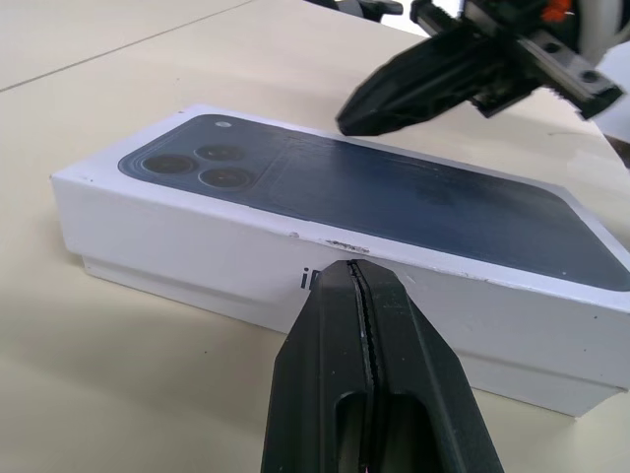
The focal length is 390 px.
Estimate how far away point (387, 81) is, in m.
0.159
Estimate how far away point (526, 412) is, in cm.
12.4
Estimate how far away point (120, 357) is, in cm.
11.1
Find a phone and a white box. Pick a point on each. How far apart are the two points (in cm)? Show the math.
Phone: pixel (298, 174), depth: about 13.1 cm
White box: pixel (536, 339), depth: about 10.4 cm
Offset in the image plane: about 8.2 cm
Depth offset = 13.1 - 10.4 = 2.7 cm
Straight-line distance = sqrt(offset in the image plane^2 + depth offset^2) = sqrt(8.2^2 + 2.7^2) = 8.6 cm
